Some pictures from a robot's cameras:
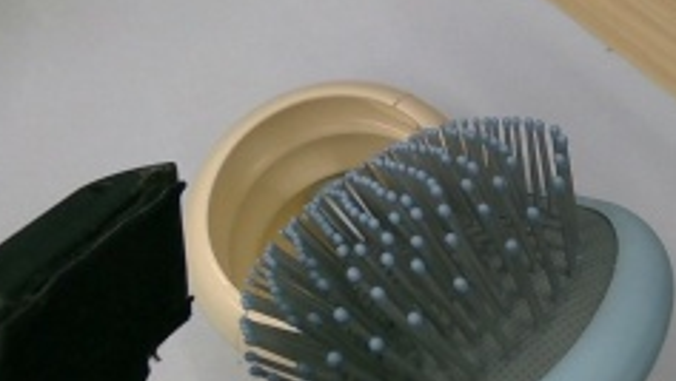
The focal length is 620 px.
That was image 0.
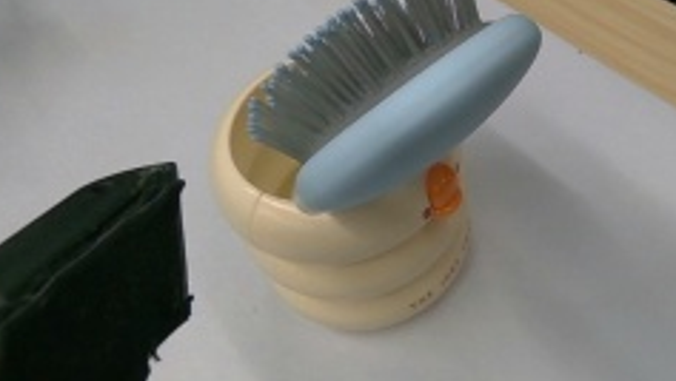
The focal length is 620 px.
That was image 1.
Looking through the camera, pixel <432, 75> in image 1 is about twelve centimetres away.
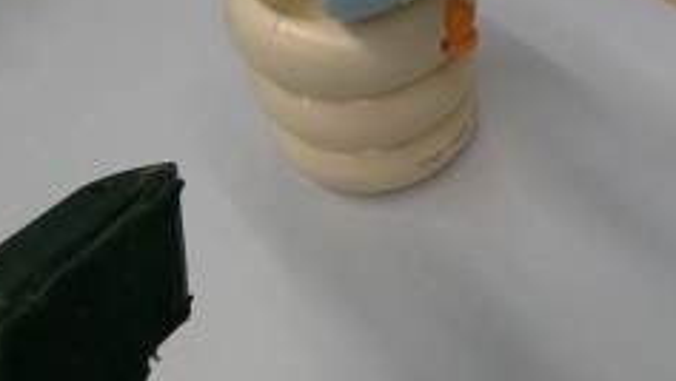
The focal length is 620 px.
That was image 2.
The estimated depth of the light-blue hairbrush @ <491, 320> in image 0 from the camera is ten centimetres.
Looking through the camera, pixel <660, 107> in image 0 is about thirty centimetres away.
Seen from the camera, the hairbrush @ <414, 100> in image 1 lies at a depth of thirteen centimetres.
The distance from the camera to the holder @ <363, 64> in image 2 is twenty-two centimetres.
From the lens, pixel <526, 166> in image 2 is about twenty-nine centimetres away.
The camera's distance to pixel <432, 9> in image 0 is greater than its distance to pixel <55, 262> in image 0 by twenty-eight centimetres.
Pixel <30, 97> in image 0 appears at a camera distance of thirty-seven centimetres.
